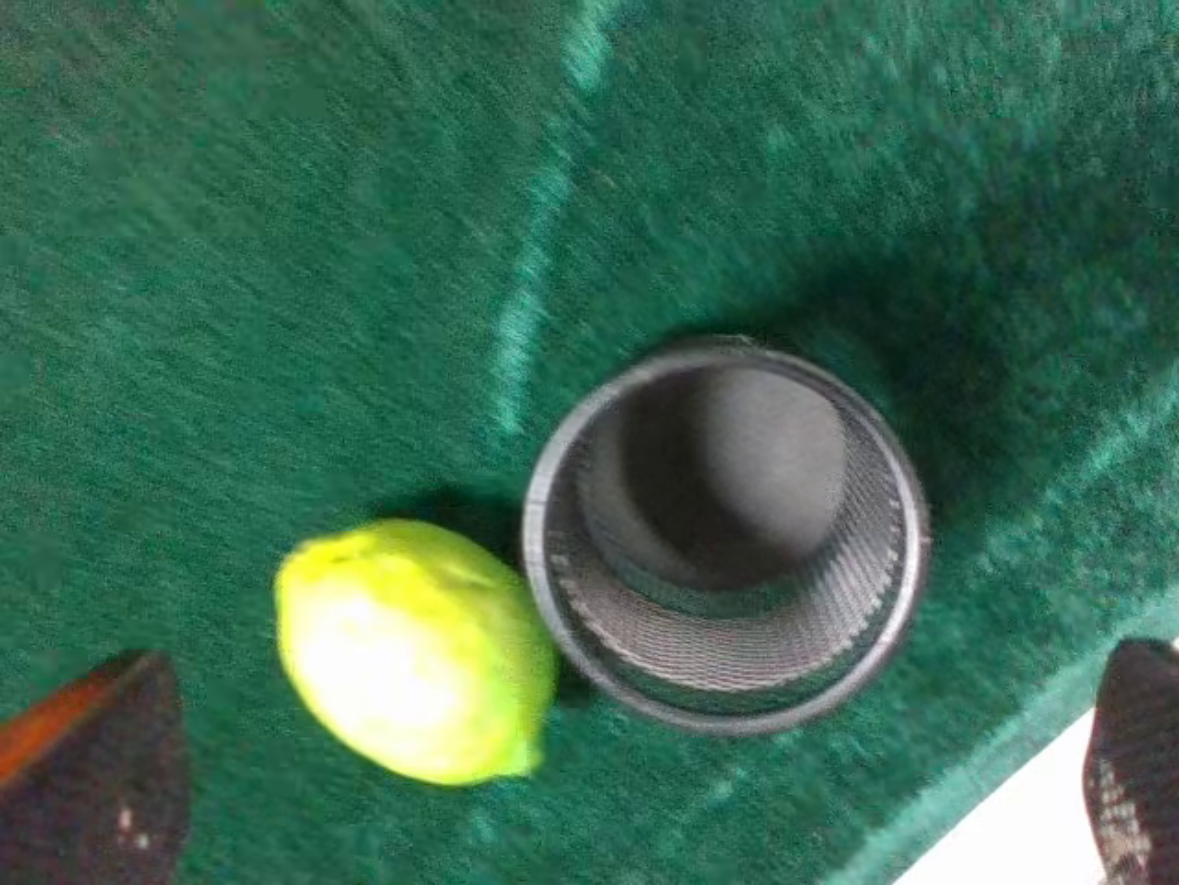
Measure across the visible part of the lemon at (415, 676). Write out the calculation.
Actual span ~ 7.3 cm
Endpoints: (415, 520), (415, 778)
Span in the image = 778 - 520 = 258 px
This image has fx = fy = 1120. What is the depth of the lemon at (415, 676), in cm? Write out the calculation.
Distance from the camera = focal length * actual span / span in the image = 1120 * 7.3 / 258 = 31.7 cm
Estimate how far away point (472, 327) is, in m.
0.343
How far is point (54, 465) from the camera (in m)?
0.366
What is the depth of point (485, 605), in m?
0.316
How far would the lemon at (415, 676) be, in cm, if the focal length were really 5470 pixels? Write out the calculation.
Distance from the camera = focal length * actual span / span in the image = 5470 * 7.3 / 258 = 154.8 cm
